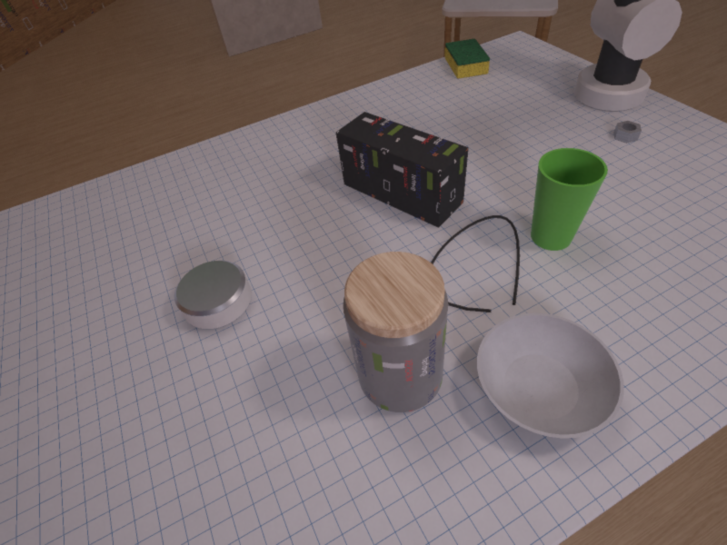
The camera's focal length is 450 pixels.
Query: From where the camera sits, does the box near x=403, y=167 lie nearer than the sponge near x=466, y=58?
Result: yes
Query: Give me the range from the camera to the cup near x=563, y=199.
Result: about 48 cm
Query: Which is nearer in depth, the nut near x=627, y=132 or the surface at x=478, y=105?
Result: the nut near x=627, y=132
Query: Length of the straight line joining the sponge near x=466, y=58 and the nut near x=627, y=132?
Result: about 33 cm
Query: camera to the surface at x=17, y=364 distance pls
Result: about 52 cm
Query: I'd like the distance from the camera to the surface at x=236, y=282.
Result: about 52 cm
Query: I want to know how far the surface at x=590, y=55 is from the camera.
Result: about 236 cm
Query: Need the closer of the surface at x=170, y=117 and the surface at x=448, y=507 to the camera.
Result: the surface at x=448, y=507
